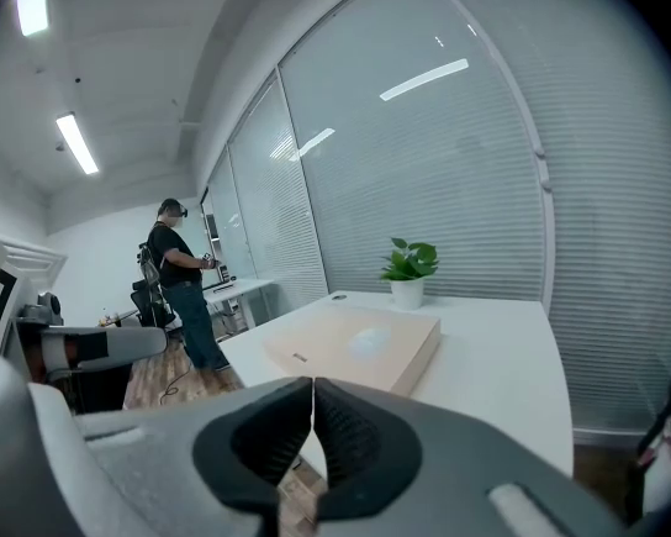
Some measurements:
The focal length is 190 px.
What's the straight distance from pixel 197,382 over to the white pot at 407,295? Round it.
214 centimeters.
If I'm looking through this camera, how far away is the white pot at 407,295? Round it.
53 centimeters.
Depth to pixel 251,206, please. Round it.
166 centimeters.
Compared to pixel 431,187, how much farther from the lens is pixel 312,149? Round it.
33 centimeters.
